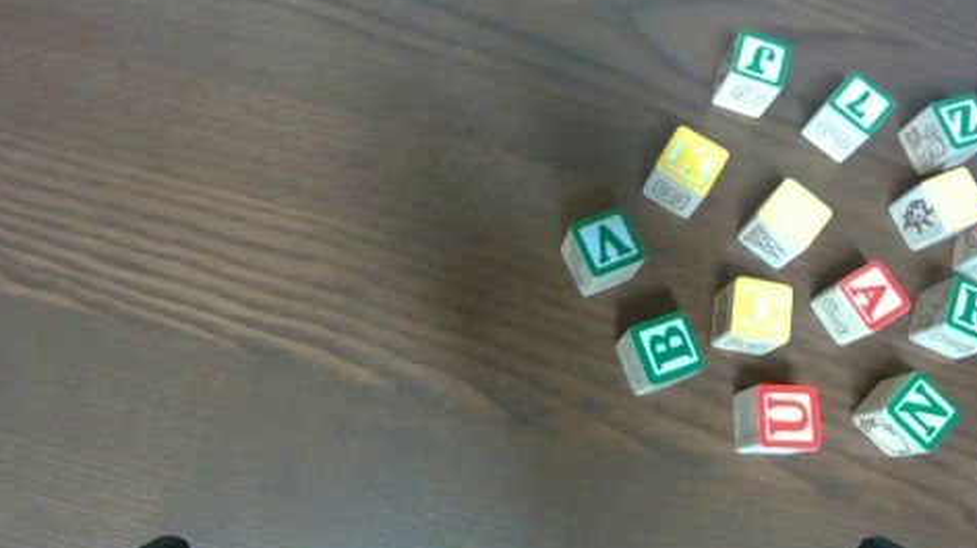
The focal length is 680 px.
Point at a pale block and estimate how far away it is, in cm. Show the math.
Location: (940, 207)
Edges: (924, 183), (954, 235)
Size in the image = √((954 − 924)² + (235 − 183)²) = 60 px
Actual size ≈ 3.2 cm
Depth = focal length × actual size / size in the image = 680 × 3.2 / 60 = 36.3 cm
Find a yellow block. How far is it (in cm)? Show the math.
Location: (692, 160)
Edges: (666, 145), (717, 174)
Size in the image = √((717 − 666)² + (174 − 145)²) = 59 px
Actual size ≈ 3.0 cm
Depth = focal length × actual size / size in the image = 680 × 3.0 / 59 = 34.6 cm
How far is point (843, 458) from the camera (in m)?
0.35
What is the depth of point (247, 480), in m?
0.32
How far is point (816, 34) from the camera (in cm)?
40.9
